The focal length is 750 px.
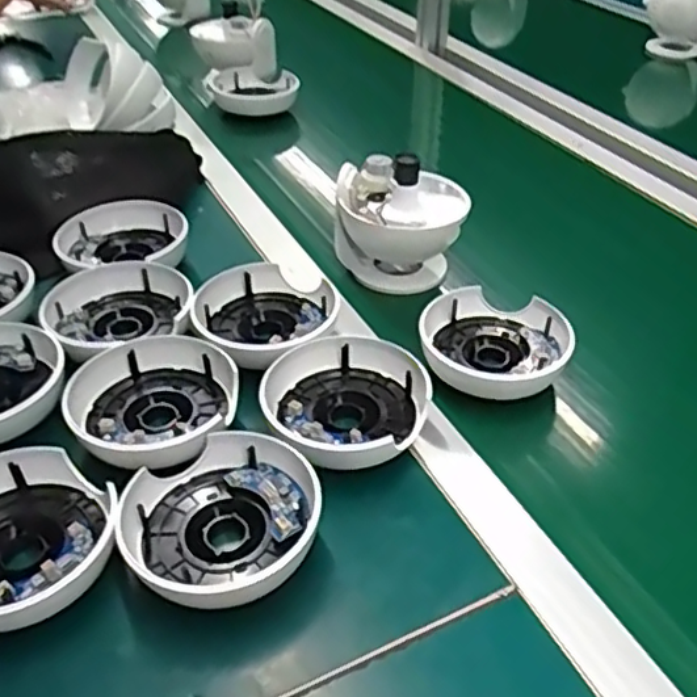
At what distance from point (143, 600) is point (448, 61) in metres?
1.090

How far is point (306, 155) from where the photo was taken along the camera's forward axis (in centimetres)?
107.7

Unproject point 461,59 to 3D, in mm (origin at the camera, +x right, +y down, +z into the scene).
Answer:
(192, -492, 1275)

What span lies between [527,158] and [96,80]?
733 mm

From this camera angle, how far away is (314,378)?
1.850 feet

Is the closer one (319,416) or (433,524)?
(433,524)

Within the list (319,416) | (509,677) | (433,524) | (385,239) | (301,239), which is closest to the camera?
(509,677)

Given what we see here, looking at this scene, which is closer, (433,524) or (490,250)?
(433,524)

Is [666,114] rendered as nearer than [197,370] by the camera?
No

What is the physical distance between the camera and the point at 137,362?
56.3cm

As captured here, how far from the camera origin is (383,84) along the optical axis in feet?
4.253

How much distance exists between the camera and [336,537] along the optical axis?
1.541 feet

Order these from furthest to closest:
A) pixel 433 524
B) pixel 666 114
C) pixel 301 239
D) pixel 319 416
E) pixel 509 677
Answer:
pixel 666 114 > pixel 301 239 > pixel 319 416 > pixel 433 524 > pixel 509 677

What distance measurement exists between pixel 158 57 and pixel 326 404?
3.769ft

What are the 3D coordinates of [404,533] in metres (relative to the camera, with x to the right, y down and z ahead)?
(0.036, 0.118, 0.474)

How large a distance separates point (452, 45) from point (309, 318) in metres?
0.840

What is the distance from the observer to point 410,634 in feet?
1.382

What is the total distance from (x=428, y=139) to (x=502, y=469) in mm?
923

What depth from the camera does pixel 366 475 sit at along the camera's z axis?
0.506 m

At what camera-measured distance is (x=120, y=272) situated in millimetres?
647

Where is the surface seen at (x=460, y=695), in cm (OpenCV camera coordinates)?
(5.9, 18.3, 39.4)

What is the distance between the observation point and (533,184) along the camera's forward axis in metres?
1.320

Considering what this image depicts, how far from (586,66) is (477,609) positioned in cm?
157.1
